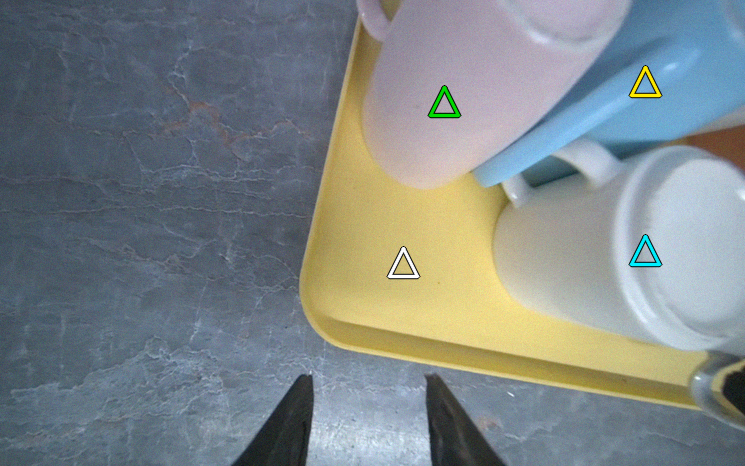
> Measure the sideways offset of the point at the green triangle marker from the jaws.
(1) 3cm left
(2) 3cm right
2
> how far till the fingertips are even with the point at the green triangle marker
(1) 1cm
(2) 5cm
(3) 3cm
2
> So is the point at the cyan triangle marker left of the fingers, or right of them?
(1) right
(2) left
1
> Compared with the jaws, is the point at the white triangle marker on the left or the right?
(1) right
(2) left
1
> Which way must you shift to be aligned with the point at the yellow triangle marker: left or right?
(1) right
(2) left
1
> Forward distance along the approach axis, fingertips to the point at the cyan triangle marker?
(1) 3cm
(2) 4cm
1
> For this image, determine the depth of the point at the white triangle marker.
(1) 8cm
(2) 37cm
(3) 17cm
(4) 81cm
3
